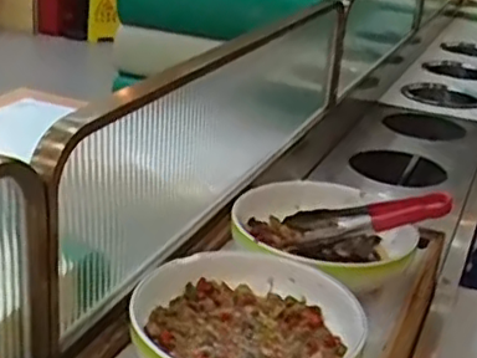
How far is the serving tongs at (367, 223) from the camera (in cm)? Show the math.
Endpoints: (284, 224), (453, 200)
Real size ≈ 23.6 cm
Size in pixels = √((453 − 284)² + (224 − 200)²) = 171 px
Focal length ≈ 740 px
Depth = focal length × real size ÷ size in pixels = 740 × 23.6 ÷ 171 = 102.1 cm
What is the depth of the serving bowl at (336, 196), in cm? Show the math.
Endpoints: (239, 196), (411, 262)
Real size ≈ 25.0 cm
Size in pixels = √((411 − 239)² + (262 − 196)²) = 184 px
Depth = focal length × real size ÷ size in pixels = 740 × 25.0 ÷ 184 = 100.5 cm
